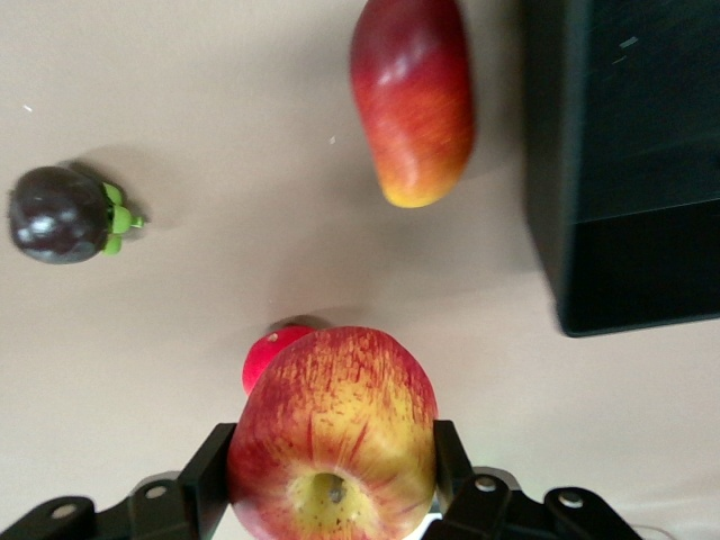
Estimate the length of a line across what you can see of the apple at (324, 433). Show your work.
Actual size ≈ 6.3 cm
Endpoints: (234, 433), (432, 433)
Apparent size = 432 - 234 = 198 px
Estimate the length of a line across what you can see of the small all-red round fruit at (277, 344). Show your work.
Actual size ≈ 6.0 cm
Endpoints: (242, 378), (297, 325)
Apparent size = sqrt((297 - 242)^2 + (378 - 325)^2) = 76 px
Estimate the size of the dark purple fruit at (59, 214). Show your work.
Actual size ≈ 6.1 cm
Endpoints: (59, 167), (59, 263)
Apparent size = 263 - 167 = 96 px
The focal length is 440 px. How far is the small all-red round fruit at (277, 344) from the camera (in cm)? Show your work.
Depth = focal length * actual size / apparent size = 440 * 6.0 / 76 = 34.7 cm
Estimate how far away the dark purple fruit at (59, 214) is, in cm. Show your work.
Depth = focal length * actual size / apparent size = 440 * 6.1 / 96 = 28.0 cm
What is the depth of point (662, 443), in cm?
46.3
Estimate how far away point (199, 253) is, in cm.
33.4
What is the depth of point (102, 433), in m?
0.480
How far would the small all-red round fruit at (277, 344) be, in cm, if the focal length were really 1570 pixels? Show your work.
Depth = focal length * actual size / apparent size = 1570 * 6.0 / 76 = 123.9 cm
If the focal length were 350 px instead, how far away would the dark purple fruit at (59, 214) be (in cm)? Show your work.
Depth = focal length * actual size / apparent size = 350 * 6.1 / 96 = 22.2 cm
